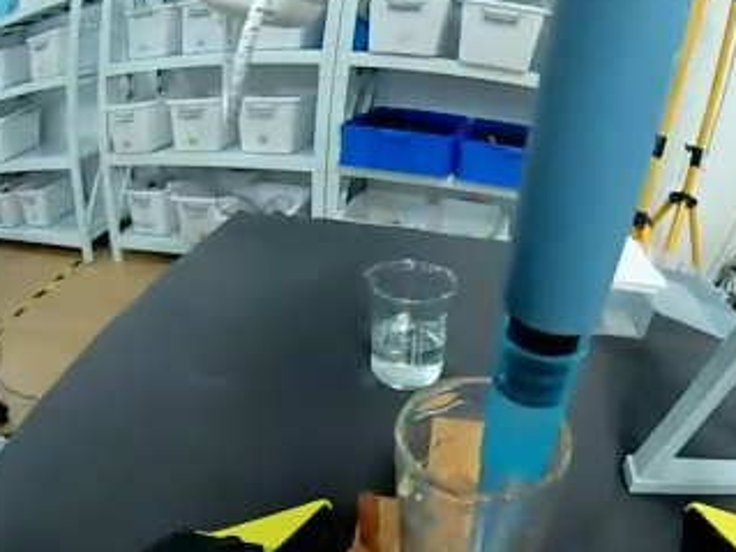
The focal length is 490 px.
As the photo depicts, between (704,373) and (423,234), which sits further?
(423,234)

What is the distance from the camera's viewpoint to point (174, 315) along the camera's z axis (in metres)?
0.46

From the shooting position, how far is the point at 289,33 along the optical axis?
67.32 inches

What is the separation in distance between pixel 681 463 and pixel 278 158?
71.54 inches

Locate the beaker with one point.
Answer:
[411,319]

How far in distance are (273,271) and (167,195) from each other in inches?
72.75

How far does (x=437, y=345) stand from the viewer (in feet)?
1.19

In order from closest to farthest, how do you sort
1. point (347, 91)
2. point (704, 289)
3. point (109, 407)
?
1. point (109, 407)
2. point (704, 289)
3. point (347, 91)

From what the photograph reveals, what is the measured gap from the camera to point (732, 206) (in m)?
1.95

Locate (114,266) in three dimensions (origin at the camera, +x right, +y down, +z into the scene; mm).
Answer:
(-1319, -87, 2257)

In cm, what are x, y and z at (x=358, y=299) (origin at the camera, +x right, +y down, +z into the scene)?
(-0.9, 2.3, 49.3)

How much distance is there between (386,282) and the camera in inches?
14.51

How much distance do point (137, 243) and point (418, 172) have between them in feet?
4.79

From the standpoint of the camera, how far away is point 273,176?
2.22m

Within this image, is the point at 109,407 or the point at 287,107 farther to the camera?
the point at 287,107

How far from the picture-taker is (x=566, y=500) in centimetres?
26.6

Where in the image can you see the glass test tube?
(462,550)

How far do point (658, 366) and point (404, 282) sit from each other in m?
0.25

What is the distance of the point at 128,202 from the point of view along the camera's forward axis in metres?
2.43
